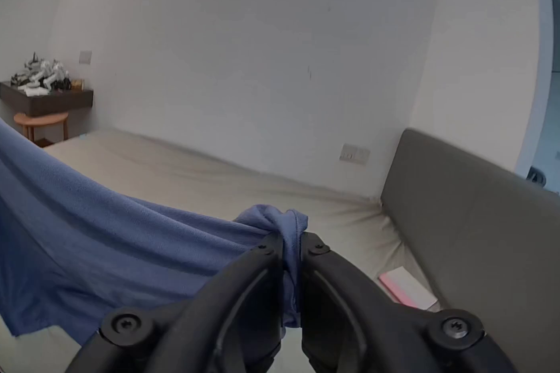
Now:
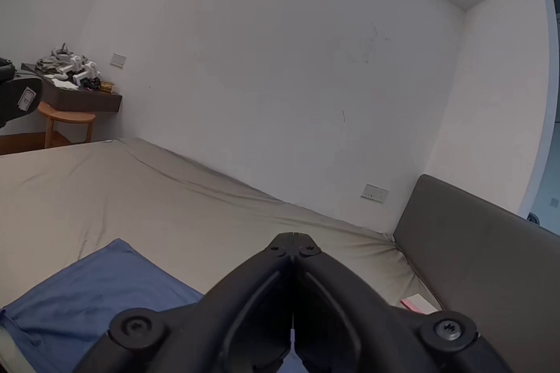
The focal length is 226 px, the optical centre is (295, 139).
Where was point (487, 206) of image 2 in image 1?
[477, 162]
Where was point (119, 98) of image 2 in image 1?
[90, 93]
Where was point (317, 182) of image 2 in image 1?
[289, 147]
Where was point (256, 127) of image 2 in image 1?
[219, 97]
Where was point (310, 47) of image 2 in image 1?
[266, 5]
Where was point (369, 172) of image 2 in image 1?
[345, 132]
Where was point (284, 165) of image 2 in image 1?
[253, 133]
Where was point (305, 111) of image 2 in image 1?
[267, 73]
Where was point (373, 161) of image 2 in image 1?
[349, 119]
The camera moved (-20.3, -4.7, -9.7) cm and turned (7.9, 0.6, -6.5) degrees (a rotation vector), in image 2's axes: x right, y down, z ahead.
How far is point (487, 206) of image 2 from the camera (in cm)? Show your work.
In image 1: (477, 162)
Lens distortion: too large to triangulate
Depth ≈ 71.9 cm
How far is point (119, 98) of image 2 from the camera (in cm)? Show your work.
In image 1: (90, 93)
Lens distortion: too large to triangulate
Depth ≈ 139.6 cm
